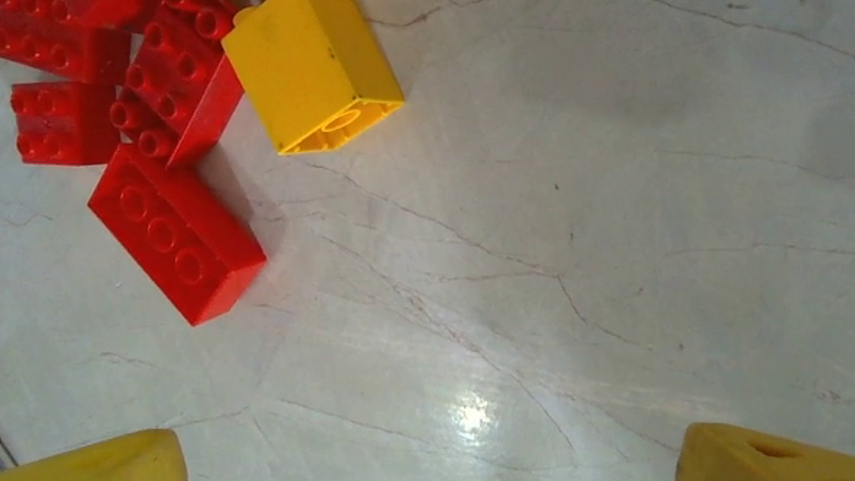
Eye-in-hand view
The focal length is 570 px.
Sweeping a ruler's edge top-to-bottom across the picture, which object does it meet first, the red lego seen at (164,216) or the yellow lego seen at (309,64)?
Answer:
The yellow lego
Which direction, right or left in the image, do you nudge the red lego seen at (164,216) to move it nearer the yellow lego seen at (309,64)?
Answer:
Right
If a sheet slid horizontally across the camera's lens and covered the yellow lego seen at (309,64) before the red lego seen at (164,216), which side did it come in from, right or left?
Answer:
Right
